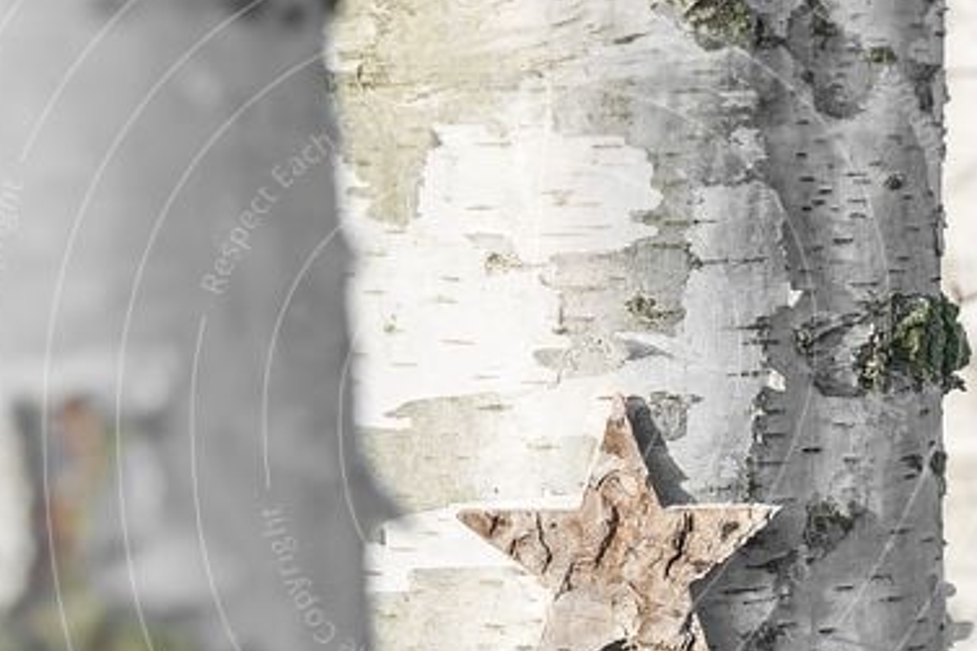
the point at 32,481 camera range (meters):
0.800
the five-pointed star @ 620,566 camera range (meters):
0.698
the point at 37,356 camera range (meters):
0.799
